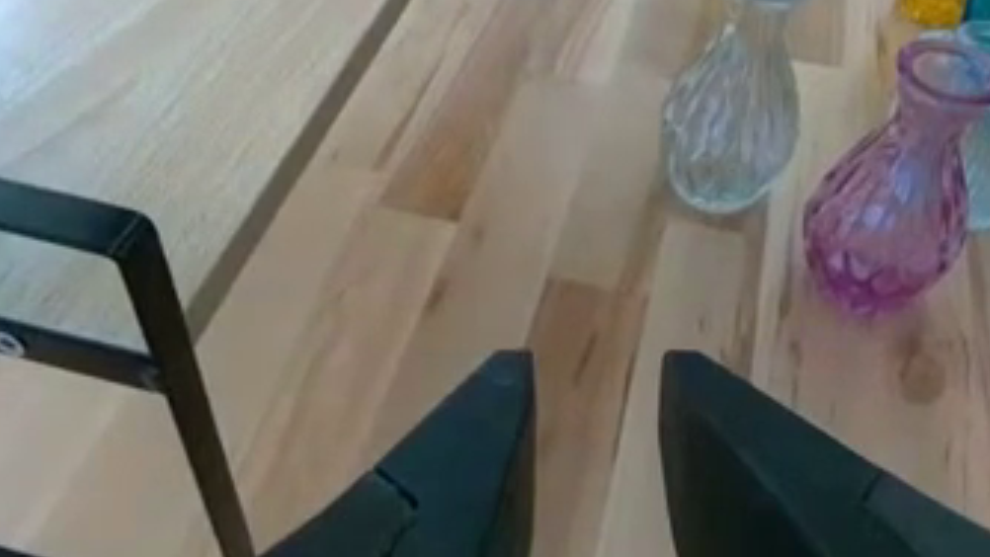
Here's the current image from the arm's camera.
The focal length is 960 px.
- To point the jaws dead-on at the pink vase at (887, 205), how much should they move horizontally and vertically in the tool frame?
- 13 cm to the right; 6 cm down
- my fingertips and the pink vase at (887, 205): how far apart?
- 28 cm
